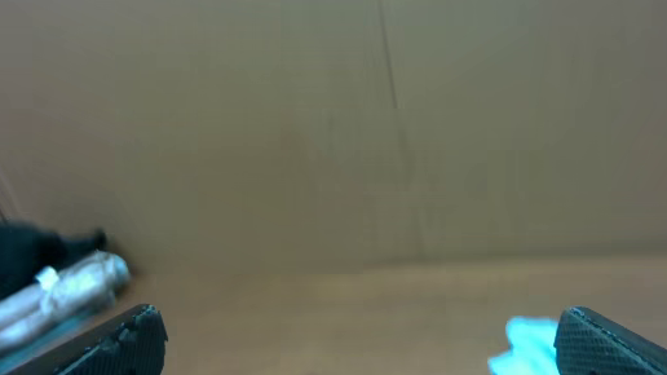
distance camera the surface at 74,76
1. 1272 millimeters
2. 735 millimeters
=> 2. 735 millimeters
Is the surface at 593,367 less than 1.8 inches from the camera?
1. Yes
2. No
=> 2. No
